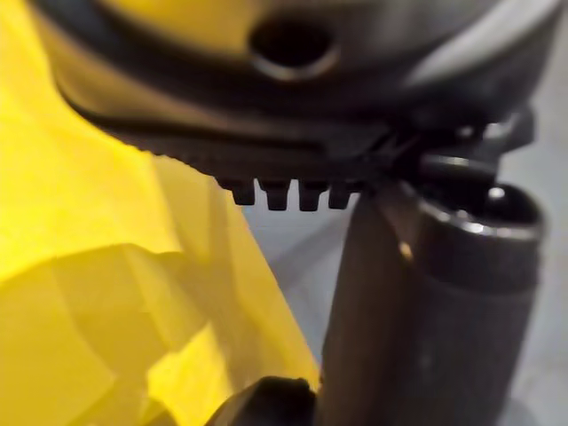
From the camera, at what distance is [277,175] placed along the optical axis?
0.065 m

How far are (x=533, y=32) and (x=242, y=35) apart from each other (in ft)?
0.136

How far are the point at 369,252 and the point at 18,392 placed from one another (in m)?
0.153

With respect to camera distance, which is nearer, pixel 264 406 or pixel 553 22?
pixel 553 22

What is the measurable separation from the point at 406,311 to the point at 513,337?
0.018 m

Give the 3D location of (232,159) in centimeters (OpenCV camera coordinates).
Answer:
(-1.4, -1.5, 5.8)

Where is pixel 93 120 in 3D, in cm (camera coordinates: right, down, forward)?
(-3.9, -2.1, 5.1)

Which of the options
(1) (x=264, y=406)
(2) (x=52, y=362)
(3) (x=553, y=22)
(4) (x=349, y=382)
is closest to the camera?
(3) (x=553, y=22)

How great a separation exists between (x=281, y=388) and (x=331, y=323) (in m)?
0.058

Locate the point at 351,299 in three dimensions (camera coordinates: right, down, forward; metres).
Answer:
(0.013, 0.016, 0.062)

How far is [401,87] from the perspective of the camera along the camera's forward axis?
0.142ft

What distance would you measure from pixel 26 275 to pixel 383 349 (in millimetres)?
169

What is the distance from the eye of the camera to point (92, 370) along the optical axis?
0.137 meters

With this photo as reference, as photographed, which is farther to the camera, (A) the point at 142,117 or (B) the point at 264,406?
(B) the point at 264,406

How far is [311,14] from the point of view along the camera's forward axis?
3.9 cm

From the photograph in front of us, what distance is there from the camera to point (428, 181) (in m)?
0.052

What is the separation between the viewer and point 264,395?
10.6 cm

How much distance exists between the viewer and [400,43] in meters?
0.039

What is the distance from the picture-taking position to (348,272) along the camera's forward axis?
2.50 inches

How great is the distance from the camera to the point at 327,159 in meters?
0.057

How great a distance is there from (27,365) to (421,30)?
18.0 cm

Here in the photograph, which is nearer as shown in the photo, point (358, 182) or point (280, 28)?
point (280, 28)

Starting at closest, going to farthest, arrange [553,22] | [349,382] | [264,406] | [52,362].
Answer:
[553,22] < [349,382] < [264,406] < [52,362]
